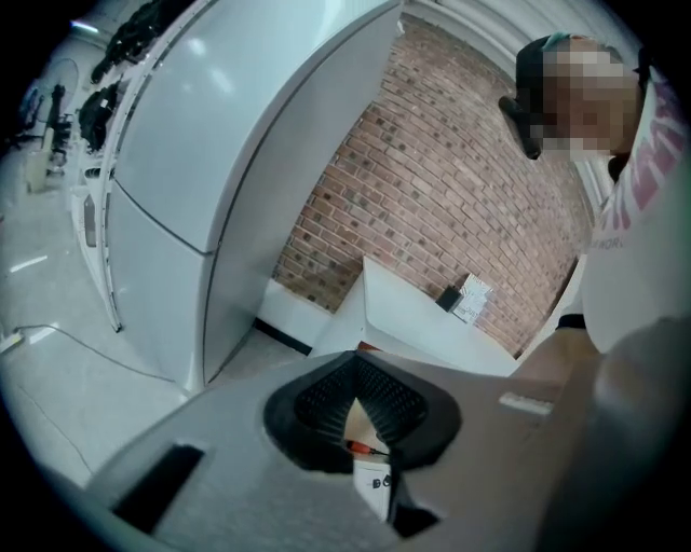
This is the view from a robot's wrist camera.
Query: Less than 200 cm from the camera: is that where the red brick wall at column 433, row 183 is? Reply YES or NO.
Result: YES.
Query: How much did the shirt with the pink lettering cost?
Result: I can't tell its price from the photo.
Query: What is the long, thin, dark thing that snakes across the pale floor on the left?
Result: It looks like a cable lying on the floor.
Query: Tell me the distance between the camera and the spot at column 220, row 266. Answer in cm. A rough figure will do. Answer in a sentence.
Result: The spot at column 220, row 266 sits about 32 cm away.
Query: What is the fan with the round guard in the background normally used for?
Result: A fan is normally used to move air around and keep people cool.
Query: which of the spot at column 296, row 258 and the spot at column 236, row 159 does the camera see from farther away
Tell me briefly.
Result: The spot at column 296, row 258, by depth.
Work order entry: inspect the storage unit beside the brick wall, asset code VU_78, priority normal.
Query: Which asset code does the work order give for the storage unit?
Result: VU_78
